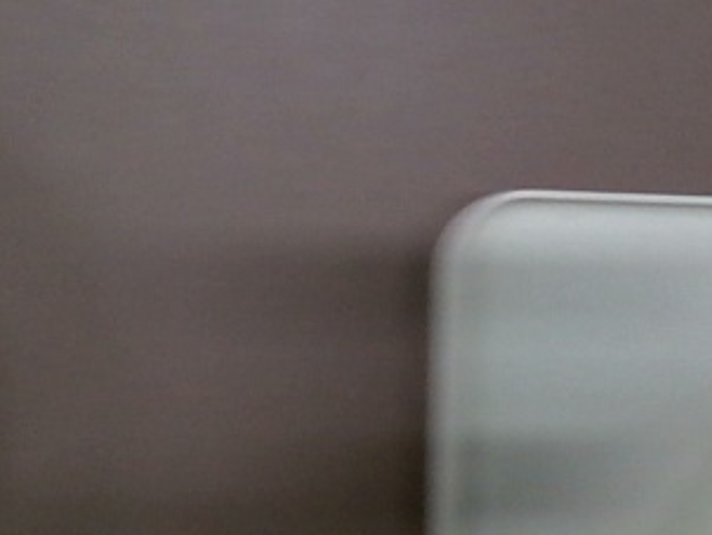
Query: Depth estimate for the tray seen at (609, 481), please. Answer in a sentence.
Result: Looking through the camera, the tray seen at (609, 481) is about 38.1 cm away.
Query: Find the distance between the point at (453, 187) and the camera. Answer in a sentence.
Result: The point at (453, 187) lies at roughly 36.7 cm from the camera.
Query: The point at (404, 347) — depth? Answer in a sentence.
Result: From the viewpoint of this photo, the point at (404, 347) is 37.8 cm away.
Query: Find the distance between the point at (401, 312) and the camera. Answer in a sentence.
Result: The point at (401, 312) appears at a camera distance of 37.6 cm.
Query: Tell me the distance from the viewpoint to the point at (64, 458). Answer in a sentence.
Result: The z-distance from the camera to the point at (64, 458) is 39.1 cm.
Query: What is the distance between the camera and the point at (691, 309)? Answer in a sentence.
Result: The distance between the lens and the point at (691, 309) is 36.8 cm.
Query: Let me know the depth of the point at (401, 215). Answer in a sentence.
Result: The scene depth at the point at (401, 215) is 37.0 cm.
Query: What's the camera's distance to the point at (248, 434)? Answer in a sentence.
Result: The estimated depth of the point at (248, 434) from the camera is 38.7 cm.
